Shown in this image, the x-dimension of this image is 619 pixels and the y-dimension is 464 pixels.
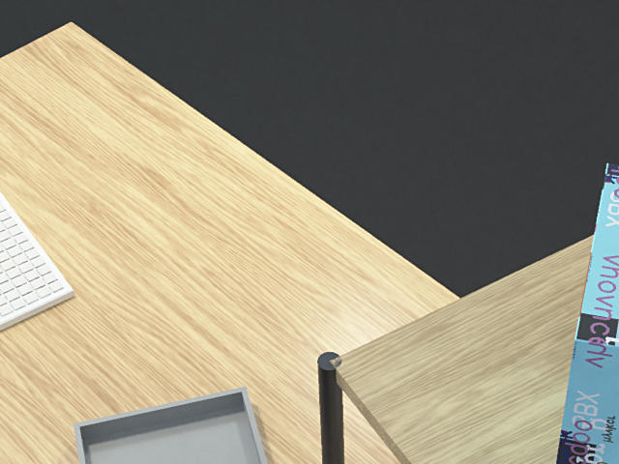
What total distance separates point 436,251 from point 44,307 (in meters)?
1.404

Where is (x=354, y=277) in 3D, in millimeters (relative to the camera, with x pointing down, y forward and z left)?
(63, 1891, -62)

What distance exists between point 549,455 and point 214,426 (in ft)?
2.442

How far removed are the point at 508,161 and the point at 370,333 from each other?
1.583m

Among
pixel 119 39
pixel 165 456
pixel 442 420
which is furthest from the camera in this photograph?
pixel 119 39

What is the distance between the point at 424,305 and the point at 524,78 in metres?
1.813

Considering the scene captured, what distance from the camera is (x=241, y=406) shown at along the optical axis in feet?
5.687

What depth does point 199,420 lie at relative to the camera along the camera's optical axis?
1.719m

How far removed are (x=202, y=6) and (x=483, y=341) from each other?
9.309 ft

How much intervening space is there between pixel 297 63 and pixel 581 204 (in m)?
0.877

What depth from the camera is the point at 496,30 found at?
3700 millimetres

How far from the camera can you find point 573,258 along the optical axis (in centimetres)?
118.2

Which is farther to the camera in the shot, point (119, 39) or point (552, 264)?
point (119, 39)

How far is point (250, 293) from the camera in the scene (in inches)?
73.90

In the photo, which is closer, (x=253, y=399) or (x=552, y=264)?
(x=552, y=264)

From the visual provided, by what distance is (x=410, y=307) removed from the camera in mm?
1848

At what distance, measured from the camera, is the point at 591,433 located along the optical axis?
2.896 feet

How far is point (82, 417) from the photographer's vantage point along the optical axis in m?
1.734

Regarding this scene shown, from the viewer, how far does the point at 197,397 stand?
171.2 centimetres

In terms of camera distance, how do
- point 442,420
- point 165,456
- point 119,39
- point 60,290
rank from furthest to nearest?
point 119,39 → point 60,290 → point 165,456 → point 442,420

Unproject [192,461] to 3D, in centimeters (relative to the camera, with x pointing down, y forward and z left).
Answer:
(28.0, 167.5, 14.2)

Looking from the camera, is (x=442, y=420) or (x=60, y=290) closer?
(x=442, y=420)

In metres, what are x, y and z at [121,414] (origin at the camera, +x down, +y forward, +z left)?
(0.225, 1.698, 0.232)
